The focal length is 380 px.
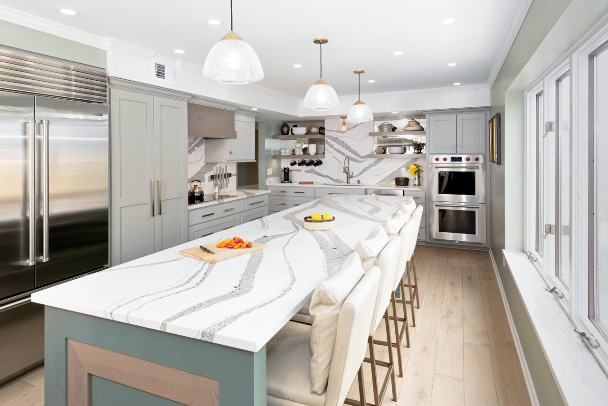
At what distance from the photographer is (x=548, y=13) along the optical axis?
6.15ft

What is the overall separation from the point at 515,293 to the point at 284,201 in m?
4.49

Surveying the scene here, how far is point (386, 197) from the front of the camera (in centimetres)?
486

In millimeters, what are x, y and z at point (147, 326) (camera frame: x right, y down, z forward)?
(-530, 420, 1284)

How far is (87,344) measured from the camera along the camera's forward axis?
1.47 metres

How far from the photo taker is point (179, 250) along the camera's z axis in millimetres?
2211

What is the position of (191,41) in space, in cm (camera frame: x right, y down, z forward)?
(-98, -141, 331)

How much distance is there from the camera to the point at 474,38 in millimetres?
3314

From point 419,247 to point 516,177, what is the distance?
265 cm

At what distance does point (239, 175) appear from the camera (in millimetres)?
6215

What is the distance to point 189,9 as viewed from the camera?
2.64 meters

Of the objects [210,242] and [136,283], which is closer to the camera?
[136,283]

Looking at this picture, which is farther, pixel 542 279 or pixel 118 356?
pixel 542 279

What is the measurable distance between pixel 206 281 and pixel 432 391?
157 cm

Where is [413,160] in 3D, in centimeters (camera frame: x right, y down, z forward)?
(188, -73, 653)

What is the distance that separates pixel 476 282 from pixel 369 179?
9.96 ft

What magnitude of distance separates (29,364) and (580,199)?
3522mm

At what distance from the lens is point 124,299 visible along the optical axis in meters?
1.46

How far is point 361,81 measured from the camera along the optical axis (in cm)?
497

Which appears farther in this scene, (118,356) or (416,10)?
(416,10)

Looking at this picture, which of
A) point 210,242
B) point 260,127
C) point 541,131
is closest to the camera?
point 210,242

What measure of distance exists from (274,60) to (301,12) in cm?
126

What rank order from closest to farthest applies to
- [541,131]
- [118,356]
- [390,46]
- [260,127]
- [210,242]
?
1. [118,356]
2. [210,242]
3. [541,131]
4. [390,46]
5. [260,127]
